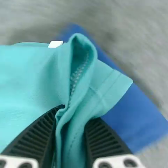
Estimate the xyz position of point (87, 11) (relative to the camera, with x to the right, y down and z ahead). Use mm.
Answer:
(5, -100, 218)

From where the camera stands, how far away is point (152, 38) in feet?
0.717

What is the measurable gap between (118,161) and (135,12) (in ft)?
0.669

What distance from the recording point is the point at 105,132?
0.325 ft

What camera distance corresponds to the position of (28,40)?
0.219 meters

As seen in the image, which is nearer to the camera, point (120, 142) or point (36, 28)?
point (120, 142)

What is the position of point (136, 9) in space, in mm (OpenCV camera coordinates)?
(73, -102, 219)

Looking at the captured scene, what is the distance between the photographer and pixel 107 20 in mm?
218

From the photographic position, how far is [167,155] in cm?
22.0

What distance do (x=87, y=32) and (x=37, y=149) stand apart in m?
0.174

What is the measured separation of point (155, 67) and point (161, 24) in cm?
6.0

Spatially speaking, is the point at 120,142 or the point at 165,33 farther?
the point at 165,33

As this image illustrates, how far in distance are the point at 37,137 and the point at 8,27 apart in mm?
185

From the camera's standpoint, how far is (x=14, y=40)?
0.219 meters

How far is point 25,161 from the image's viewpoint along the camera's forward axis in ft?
0.237

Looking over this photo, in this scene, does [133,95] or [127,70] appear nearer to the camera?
[133,95]

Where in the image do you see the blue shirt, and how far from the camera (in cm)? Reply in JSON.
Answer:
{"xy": [134, 115], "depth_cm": 19.4}

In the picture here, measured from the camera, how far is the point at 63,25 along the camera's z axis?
8.61 inches

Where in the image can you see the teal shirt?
(25, 80)
